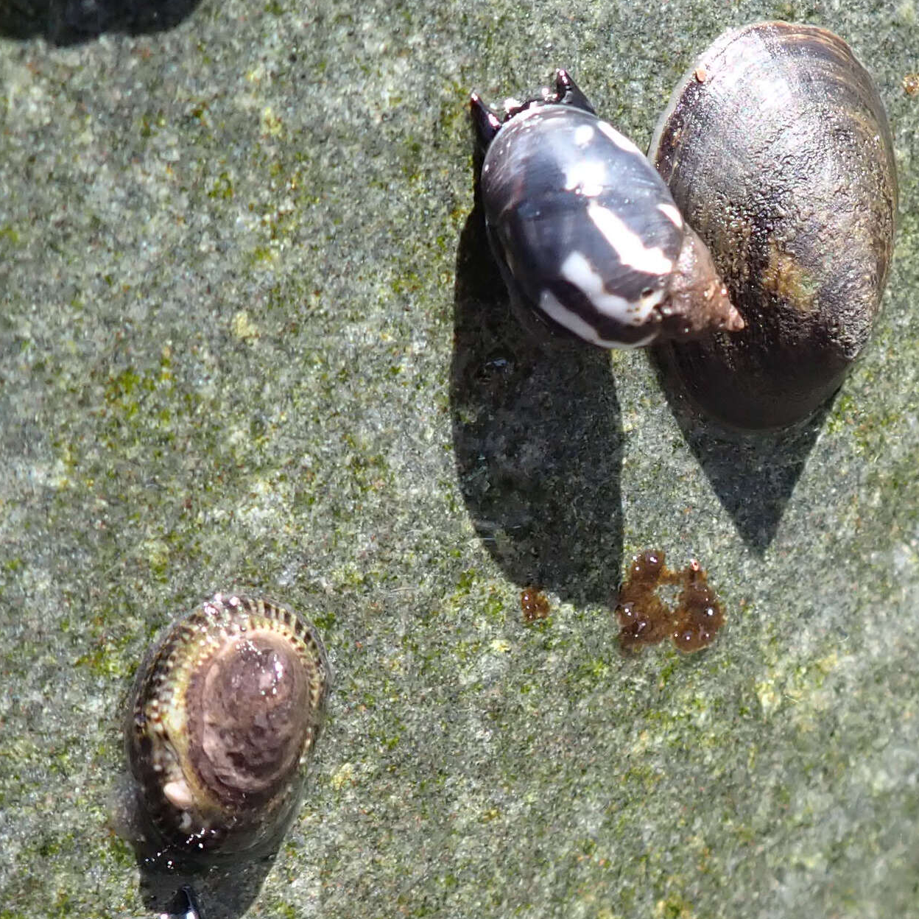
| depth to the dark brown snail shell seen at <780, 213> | 7.8 centimetres. |
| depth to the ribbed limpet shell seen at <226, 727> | 7.4 centimetres. |
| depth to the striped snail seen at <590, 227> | 7.2 centimetres. |
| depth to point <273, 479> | 7.7 centimetres. |
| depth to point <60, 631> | 7.4 centimetres. |
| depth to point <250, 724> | 7.3 centimetres. |
